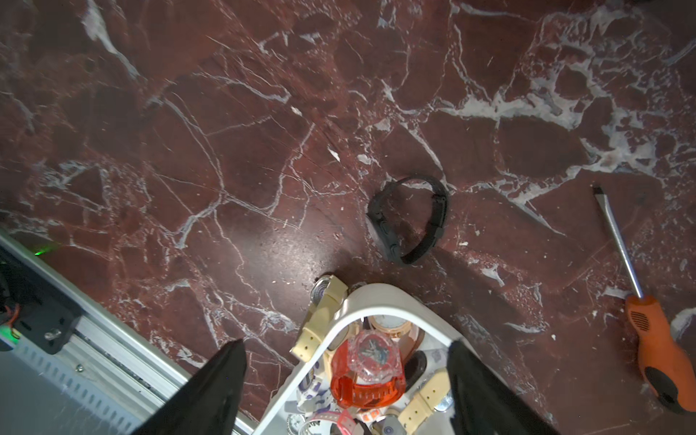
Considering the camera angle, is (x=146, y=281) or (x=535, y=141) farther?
(x=146, y=281)

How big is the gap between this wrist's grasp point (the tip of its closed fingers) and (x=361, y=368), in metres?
0.107

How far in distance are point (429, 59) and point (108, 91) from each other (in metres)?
0.300

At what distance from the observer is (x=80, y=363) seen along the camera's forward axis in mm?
299

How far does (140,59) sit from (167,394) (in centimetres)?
34.8

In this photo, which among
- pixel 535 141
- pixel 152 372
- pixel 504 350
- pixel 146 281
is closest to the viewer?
pixel 535 141

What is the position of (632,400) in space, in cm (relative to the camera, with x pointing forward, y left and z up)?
(23.8, -28.4, -17.0)

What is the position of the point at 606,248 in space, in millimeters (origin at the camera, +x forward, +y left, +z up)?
(215, -233, -28)

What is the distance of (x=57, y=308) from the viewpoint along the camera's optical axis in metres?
0.279

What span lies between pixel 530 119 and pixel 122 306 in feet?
1.486

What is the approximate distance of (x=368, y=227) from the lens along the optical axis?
0.750 feet

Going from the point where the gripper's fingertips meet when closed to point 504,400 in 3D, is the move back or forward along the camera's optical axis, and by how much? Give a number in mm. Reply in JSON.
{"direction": "back", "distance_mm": 30}

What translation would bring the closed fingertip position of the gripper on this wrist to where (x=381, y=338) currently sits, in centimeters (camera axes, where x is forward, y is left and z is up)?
(10.6, -3.3, -4.5)

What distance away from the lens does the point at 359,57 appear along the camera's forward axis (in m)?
0.207

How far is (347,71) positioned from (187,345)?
32.3cm

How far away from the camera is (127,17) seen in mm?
222

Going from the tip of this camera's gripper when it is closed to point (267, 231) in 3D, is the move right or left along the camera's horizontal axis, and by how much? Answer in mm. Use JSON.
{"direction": "left", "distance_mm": 75}

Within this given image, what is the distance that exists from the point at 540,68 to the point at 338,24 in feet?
0.545

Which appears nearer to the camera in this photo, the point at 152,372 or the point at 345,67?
the point at 345,67

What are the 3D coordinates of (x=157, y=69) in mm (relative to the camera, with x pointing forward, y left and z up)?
(227, 172, 126)

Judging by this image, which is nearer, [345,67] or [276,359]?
[345,67]

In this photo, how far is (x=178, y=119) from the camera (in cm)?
23.4

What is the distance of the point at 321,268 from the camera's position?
0.812 ft

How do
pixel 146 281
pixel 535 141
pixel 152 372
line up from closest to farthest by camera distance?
1. pixel 535 141
2. pixel 146 281
3. pixel 152 372

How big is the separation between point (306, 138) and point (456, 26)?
0.148m

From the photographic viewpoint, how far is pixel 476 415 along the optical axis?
0.076 m

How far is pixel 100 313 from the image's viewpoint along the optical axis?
28.8 cm
